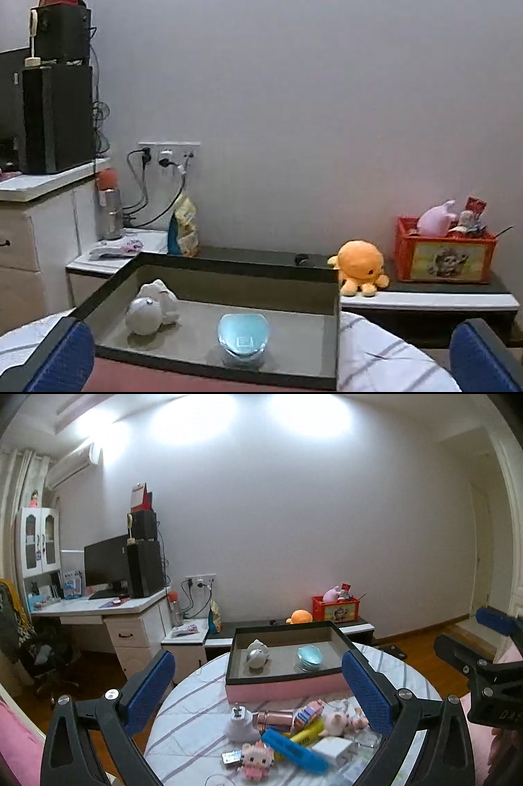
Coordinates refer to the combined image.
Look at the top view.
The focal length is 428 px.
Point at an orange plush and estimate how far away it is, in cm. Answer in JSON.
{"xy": [357, 264], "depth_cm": 124.1}
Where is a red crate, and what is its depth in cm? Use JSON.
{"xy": [443, 257], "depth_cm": 127.9}
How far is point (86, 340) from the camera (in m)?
0.102
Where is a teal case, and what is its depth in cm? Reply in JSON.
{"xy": [244, 336], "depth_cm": 42.3}
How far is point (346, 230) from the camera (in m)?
1.523
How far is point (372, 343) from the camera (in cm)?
46.0
